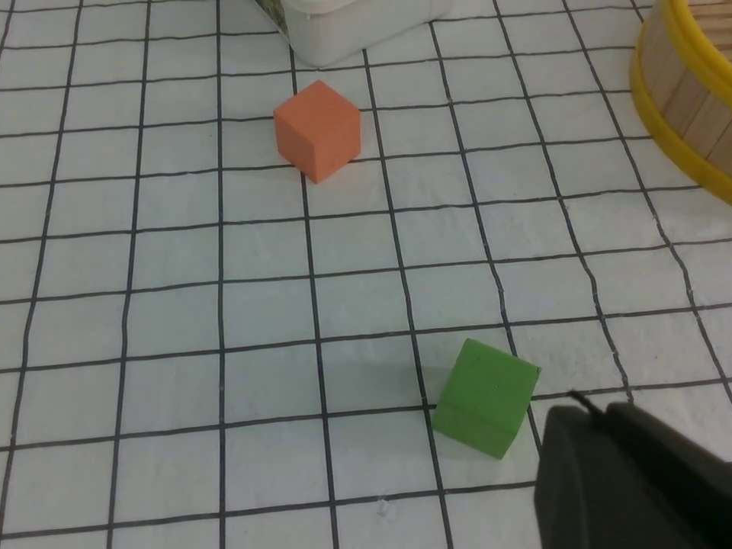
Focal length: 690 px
**Question:** What's the depth to the surface at (207, 374)?
**Answer:** 330 millimeters

**Question:** What's the depth of the surface at (345, 163) in this frame?
**Answer:** 406 millimeters

**Question:** How far off is the surface at (318, 516) from whoever took this picture?
**Answer:** 296 millimeters

**Question:** How big is the depth gap between the surface at (526, 239) and the surface at (307, 451)?
**Answer:** 71 millimeters

**Question:** Distance, the surface at (684, 205) to the surface at (561, 374)?
**Answer:** 136 millimeters

